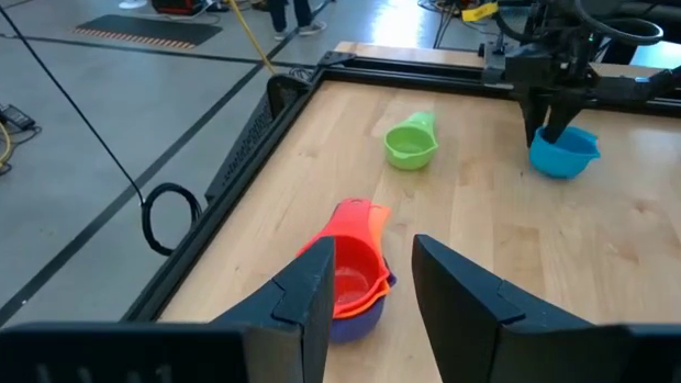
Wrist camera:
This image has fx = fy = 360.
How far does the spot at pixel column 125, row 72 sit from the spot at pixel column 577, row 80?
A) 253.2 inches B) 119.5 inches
B
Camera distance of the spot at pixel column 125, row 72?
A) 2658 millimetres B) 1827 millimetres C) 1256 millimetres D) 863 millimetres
A
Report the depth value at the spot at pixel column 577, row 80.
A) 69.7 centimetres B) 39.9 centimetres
B
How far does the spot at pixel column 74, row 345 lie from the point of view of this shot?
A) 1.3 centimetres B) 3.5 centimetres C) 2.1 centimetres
B
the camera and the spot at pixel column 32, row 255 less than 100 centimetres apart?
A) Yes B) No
B
